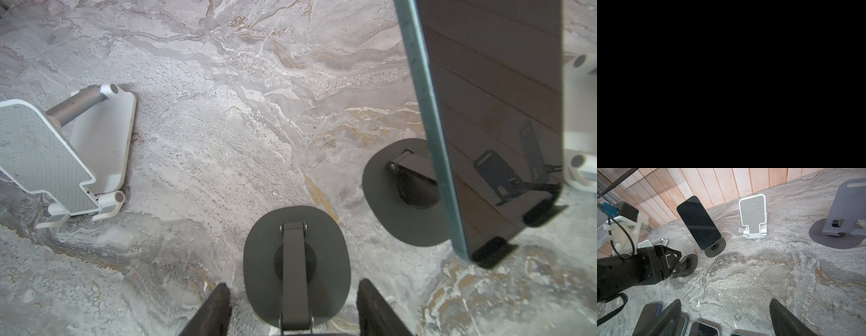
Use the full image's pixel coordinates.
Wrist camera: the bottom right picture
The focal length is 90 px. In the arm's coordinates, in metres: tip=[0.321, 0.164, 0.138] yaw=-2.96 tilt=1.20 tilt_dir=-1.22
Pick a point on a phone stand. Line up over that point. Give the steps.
Phone stand: at (715, 249)
Where the gripper would land: (749, 318)
Offset right in the image ≈ -0.081 m
Offset up in the image ≈ 0.189 m
Image right, in the arm's axes = (cos(yaw), sin(yaw)) = (cos(-2.96), sin(-2.96)) = (-0.984, -0.181)
Image up, in the arm's axes = (-sin(yaw), cos(yaw)) = (0.181, -0.984)
Move = offset right × image right + offset up × image up = -0.081 × (-0.984, -0.181) + 0.189 × (0.181, -0.984) = (0.114, -0.171) m
Target = tip + move = (0.321, 0.164) + (0.114, -0.171) = (0.435, -0.007) m
Length of the move = √(0.114² + (-0.171)²) = 0.206 m
Already lined up (within 0.02 m)? 0.206 ≥ 0.02, so no
